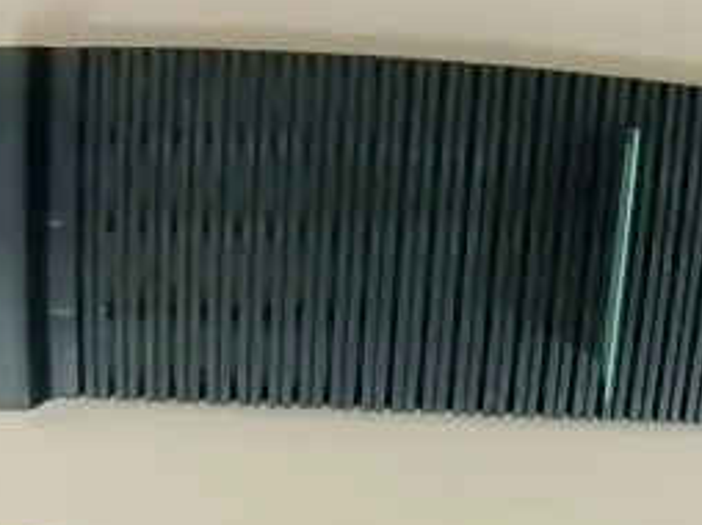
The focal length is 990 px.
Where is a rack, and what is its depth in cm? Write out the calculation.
Location: (313, 233)
Opposite edges: (439, 413), (452, 63)
Apparent span = sqrt((452 - 439)**2 + (413 - 63)**2) = 350 px
True span ~ 17.6 cm
Depth = focal length * true span / apparent span = 990 * 17.6 / 350 = 49.8 cm
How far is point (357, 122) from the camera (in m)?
0.465
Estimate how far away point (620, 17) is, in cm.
48.1
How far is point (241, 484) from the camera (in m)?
0.531
